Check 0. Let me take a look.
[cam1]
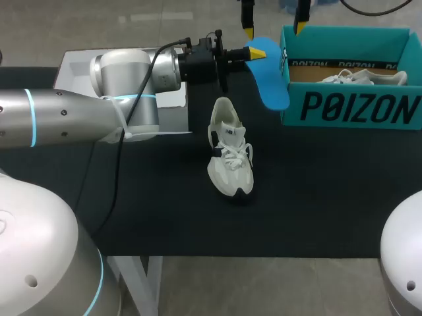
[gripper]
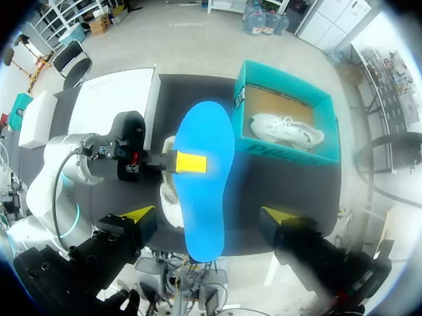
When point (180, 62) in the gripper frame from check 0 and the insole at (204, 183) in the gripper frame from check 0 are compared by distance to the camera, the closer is the insole at (204, 183) in the gripper frame from check 0.
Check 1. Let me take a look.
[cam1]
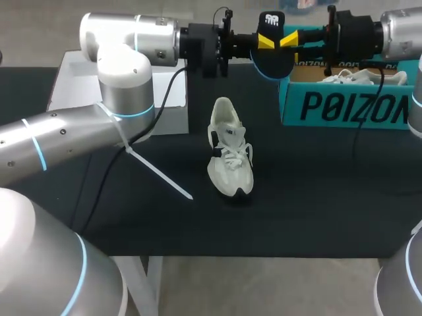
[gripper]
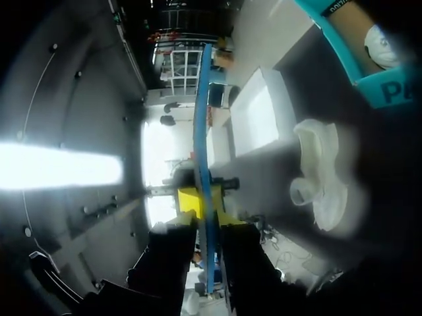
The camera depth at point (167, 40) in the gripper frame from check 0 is 1.390 m.
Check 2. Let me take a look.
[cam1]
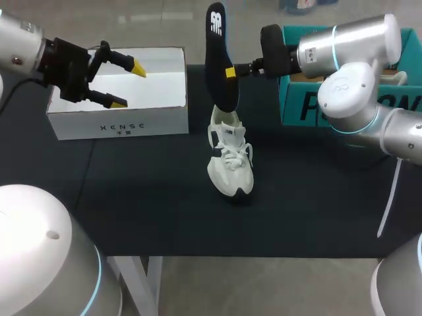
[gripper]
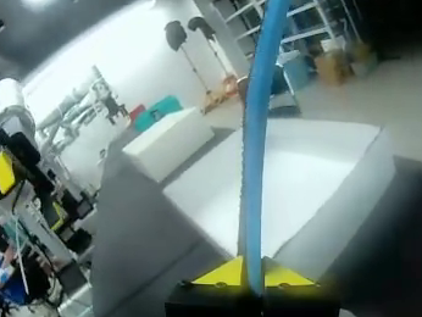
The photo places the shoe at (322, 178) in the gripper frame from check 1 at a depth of 0.217 m.
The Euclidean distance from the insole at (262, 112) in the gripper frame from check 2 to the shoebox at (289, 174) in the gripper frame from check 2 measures 0.467 m.
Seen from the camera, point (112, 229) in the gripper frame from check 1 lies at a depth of 2.852 m.
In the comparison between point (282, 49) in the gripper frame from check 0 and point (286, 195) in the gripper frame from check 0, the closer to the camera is point (286, 195) in the gripper frame from check 0.
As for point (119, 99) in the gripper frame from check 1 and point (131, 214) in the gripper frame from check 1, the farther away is point (131, 214) in the gripper frame from check 1.
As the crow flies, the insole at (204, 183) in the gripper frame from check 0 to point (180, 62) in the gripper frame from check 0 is 1.634 m.
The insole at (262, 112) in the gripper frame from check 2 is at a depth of 0.092 m.
